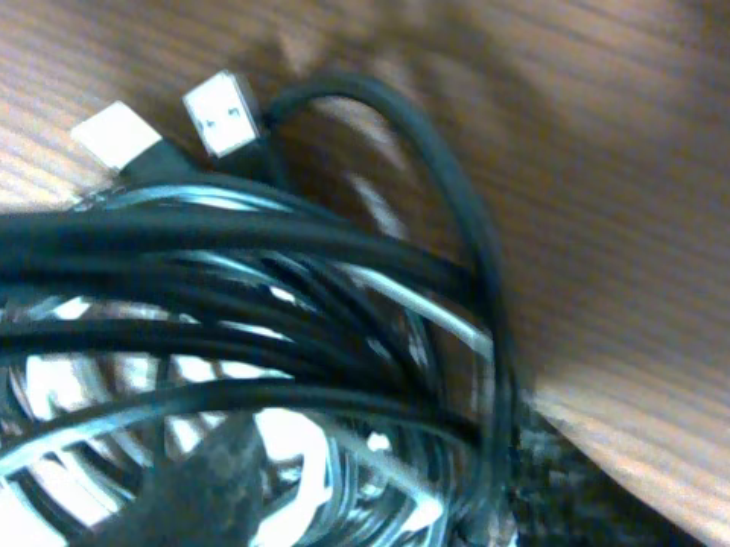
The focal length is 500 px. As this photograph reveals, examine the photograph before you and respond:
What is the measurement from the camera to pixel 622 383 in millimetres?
102

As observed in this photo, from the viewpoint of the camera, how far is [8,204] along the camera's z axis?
0.118 meters

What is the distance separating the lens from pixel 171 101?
10.4cm

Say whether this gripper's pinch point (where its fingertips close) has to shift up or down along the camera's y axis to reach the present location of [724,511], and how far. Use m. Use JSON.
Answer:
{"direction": "down", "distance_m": 0.017}

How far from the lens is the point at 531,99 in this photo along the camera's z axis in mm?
92

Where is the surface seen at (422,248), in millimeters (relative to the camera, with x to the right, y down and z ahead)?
(12, -5, 102)

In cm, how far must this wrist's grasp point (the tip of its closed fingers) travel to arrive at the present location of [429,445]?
1.8

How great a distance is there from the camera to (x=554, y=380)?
105mm

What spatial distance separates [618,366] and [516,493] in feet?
0.110

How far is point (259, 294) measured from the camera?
0.093 m

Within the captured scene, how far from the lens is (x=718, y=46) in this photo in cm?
8.4

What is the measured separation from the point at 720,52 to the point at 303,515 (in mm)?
127

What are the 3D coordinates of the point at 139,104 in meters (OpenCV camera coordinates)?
(-0.048, -0.036, 0.105)

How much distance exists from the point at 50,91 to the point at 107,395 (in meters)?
0.072

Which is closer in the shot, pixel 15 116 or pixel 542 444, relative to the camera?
pixel 542 444

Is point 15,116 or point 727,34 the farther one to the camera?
point 15,116

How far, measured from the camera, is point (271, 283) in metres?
0.094

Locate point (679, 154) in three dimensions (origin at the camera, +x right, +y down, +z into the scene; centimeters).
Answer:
(5.8, -2.2, 9.0)

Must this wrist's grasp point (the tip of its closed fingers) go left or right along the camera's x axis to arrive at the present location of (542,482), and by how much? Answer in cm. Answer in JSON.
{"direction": "right", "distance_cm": 2.9}

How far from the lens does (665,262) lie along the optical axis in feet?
0.311

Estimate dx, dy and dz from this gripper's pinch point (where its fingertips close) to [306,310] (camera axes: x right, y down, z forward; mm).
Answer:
(-12, -27, 1)

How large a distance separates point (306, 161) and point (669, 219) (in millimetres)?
72

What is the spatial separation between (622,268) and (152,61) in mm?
105

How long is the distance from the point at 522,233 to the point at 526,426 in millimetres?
37
